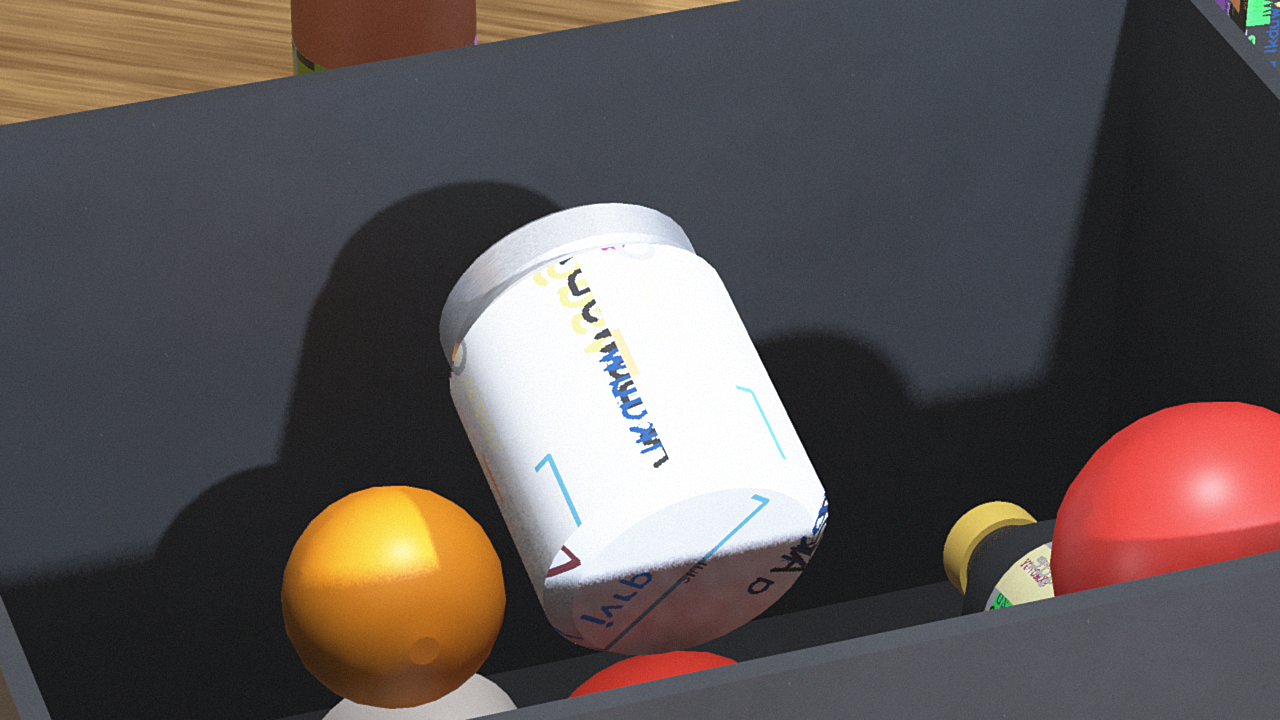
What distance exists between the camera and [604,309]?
1315 mm

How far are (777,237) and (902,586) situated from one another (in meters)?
0.144

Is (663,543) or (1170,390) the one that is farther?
(1170,390)

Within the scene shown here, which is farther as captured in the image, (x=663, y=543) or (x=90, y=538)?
(x=90, y=538)

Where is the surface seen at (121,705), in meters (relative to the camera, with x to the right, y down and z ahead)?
(-0.153, 0.102, 1.473)

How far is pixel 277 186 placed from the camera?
139.5 centimetres

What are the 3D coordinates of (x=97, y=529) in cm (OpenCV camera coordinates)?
(-15.6, 4.9, 143.7)

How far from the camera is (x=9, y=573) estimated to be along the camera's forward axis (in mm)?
1434

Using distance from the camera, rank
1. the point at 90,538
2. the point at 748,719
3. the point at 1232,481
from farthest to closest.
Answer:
the point at 90,538 > the point at 1232,481 > the point at 748,719

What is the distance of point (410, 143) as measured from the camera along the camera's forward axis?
1.402 meters

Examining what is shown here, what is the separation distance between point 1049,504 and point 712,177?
18.2 cm

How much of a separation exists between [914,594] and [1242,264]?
0.184 m

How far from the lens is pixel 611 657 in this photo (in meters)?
1.522

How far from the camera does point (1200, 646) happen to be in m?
1.199

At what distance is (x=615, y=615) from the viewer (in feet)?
4.309

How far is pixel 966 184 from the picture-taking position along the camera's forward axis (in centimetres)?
147.6

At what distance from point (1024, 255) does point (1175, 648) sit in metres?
0.318

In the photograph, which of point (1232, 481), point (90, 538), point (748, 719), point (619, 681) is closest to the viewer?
point (748, 719)

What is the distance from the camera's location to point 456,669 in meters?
1.367

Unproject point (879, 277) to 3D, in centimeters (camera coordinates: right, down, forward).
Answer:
(7.1, -2.5, 148.4)

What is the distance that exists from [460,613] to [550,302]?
96mm

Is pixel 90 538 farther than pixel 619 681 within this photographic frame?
Yes

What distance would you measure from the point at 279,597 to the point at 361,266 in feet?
0.373
